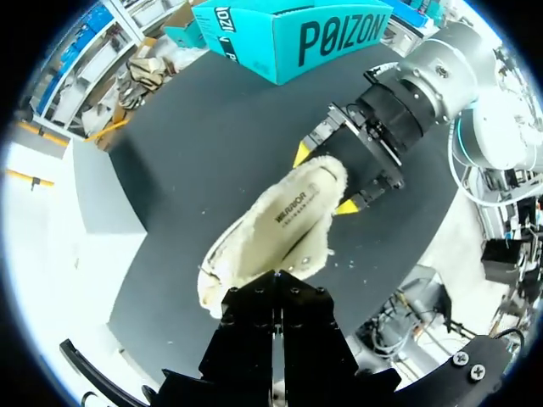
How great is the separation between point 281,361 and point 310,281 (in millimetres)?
171

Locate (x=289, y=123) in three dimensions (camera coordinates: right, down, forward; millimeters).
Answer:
(17, -143, 272)

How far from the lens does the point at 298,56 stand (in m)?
0.23

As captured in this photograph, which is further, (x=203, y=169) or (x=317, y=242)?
(x=203, y=169)

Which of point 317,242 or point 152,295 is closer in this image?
point 317,242

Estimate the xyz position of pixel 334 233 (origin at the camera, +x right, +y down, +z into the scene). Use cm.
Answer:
(8.1, 3.5, 25.3)

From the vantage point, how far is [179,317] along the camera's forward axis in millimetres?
249

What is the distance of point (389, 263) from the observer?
0.804 feet

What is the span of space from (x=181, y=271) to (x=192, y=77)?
0.42m

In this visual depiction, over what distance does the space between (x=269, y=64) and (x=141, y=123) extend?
1.049ft

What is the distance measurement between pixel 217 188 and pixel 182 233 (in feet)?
0.31

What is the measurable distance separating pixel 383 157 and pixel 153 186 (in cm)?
36.6

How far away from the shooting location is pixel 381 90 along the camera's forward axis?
0.13 meters

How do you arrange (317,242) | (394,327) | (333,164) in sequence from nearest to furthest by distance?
1. (317,242)
2. (333,164)
3. (394,327)

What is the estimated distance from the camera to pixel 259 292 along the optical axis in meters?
0.09

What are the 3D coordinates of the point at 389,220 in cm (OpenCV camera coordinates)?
(17.6, 1.6, 25.1)

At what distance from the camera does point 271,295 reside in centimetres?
9.0

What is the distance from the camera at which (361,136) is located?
0.18 m

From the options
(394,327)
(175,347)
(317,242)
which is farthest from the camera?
(394,327)

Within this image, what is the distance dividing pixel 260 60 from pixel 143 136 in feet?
0.95

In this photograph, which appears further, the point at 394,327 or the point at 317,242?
the point at 394,327

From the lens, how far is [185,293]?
25.3 cm

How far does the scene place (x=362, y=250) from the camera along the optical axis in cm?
24.9
